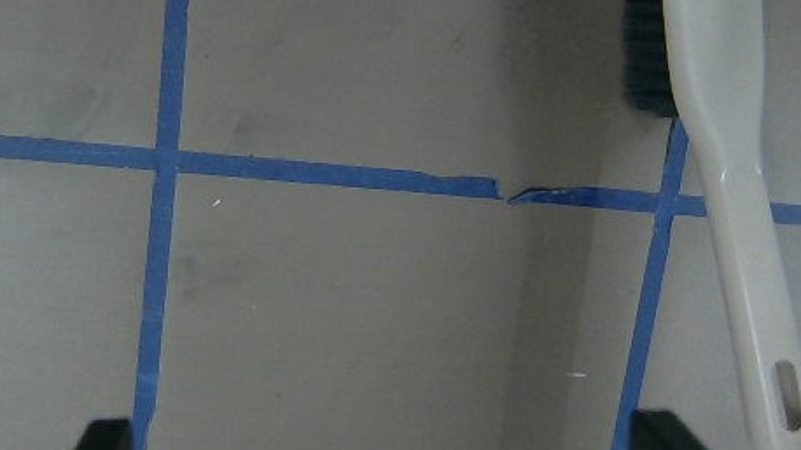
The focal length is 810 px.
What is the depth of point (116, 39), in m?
0.344
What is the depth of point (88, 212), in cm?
35.7
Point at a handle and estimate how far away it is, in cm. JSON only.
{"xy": [754, 282], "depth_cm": 31.6}
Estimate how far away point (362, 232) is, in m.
0.372
